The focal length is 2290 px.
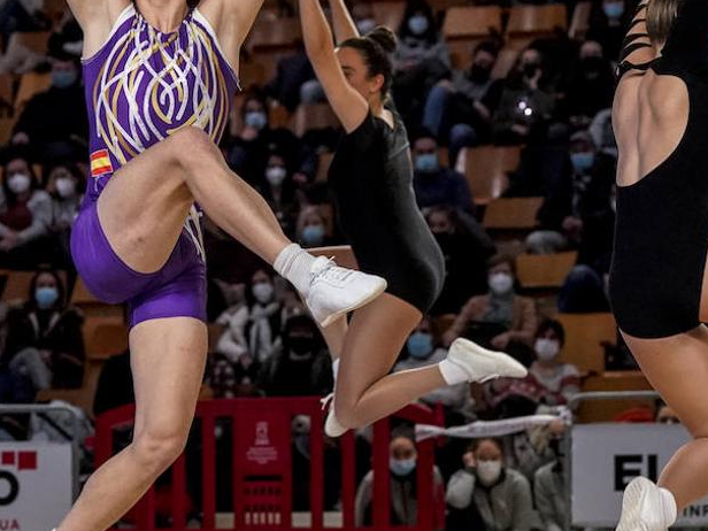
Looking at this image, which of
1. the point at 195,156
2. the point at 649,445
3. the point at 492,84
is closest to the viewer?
the point at 195,156

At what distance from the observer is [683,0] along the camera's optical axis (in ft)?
22.4

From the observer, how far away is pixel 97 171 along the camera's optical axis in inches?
268

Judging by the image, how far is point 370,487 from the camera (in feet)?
43.1

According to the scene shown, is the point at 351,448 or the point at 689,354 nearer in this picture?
the point at 689,354

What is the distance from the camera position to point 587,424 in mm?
12786

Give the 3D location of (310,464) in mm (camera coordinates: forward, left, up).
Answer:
(12703, 239, -1105)

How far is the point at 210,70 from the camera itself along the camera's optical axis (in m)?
6.76

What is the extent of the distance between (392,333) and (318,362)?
19.1 feet

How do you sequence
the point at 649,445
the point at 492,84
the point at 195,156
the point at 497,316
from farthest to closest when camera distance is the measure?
the point at 492,84
the point at 497,316
the point at 649,445
the point at 195,156

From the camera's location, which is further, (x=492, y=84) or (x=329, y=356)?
(x=492, y=84)

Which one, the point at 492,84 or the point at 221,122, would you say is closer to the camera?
the point at 221,122

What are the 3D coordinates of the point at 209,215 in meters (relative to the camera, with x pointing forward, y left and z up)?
(6.15, 0.39, 0.13)

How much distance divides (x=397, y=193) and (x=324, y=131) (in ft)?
29.1

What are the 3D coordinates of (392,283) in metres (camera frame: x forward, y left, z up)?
(8.24, -0.14, -0.06)

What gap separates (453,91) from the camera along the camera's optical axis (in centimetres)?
1723

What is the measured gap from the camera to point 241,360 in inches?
571

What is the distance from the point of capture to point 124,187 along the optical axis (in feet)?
20.8

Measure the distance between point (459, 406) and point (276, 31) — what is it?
6.56 m

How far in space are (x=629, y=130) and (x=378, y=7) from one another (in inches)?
491

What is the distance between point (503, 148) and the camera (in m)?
17.1

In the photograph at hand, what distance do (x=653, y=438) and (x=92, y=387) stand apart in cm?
510

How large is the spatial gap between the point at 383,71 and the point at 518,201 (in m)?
8.16
